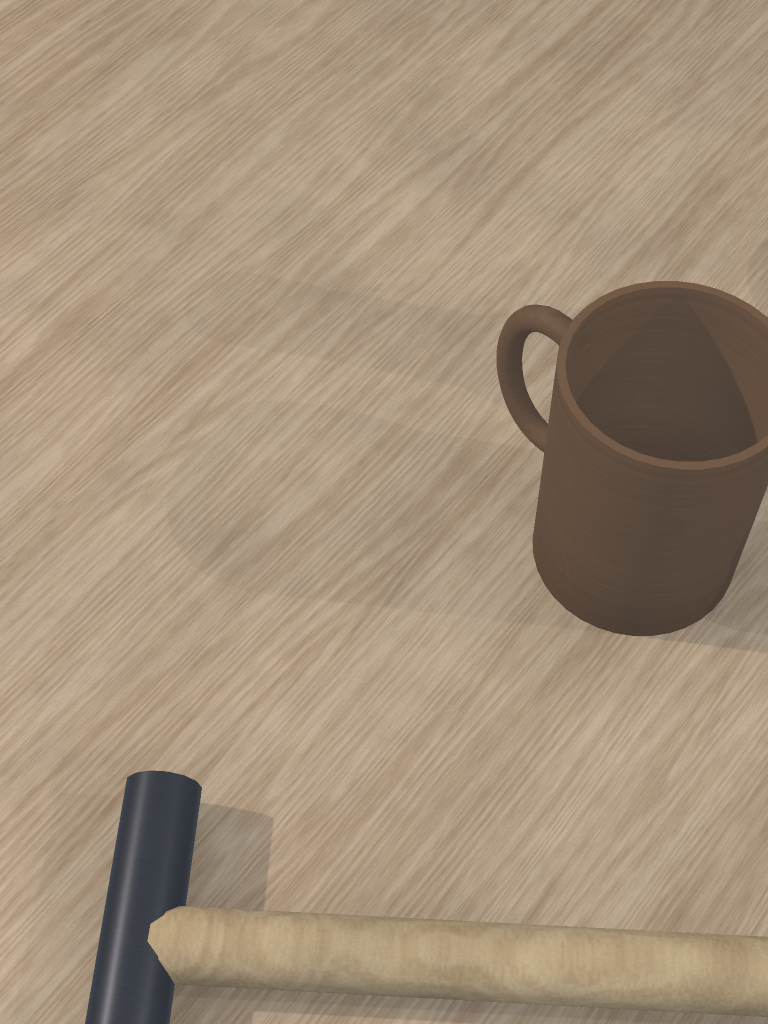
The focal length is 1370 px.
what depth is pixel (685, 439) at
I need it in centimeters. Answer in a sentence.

I'd estimate 54.0 cm.

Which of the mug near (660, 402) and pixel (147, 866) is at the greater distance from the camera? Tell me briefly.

Looks like the mug near (660, 402).

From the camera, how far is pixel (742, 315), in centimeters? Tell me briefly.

Estimated at 47.2 cm.

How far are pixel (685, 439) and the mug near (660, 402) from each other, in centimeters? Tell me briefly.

Estimated: 2.2 cm.

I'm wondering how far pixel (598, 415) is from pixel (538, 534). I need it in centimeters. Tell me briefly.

Close to 5.2 cm.

